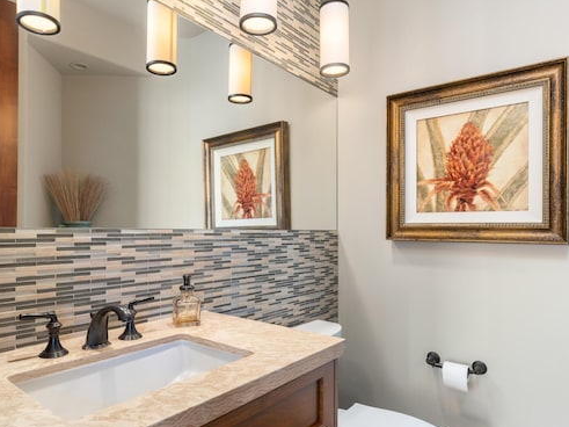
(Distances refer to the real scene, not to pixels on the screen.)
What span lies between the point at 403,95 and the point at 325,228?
0.74 m

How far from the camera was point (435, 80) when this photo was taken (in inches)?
71.3

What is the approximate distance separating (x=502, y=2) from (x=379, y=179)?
0.87m

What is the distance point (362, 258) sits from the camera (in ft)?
6.50

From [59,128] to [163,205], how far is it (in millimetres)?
373

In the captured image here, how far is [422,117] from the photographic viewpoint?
5.94 ft

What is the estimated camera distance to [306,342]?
94 centimetres

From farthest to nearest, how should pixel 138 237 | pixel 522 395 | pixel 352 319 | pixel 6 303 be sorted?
pixel 352 319
pixel 522 395
pixel 138 237
pixel 6 303

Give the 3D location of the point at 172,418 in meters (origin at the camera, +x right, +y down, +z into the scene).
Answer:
(-0.17, 0.31, 0.55)

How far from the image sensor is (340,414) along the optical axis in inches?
60.1

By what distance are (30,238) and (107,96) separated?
17.2 inches

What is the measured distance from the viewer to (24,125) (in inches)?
33.5

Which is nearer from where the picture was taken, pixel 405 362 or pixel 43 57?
pixel 43 57

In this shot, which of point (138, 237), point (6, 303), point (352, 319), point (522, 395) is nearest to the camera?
point (6, 303)

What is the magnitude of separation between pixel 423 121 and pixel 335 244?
0.74m

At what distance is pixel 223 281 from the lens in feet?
4.48

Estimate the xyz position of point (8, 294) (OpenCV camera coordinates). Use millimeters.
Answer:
(-631, 184, 804)

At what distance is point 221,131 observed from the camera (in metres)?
1.46

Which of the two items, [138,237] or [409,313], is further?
[409,313]

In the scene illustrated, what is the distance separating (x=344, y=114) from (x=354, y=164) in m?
0.28

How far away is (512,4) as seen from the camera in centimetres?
166

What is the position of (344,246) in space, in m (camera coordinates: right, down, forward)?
(0.32, 0.18, 2.04)

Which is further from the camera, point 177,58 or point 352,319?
point 352,319
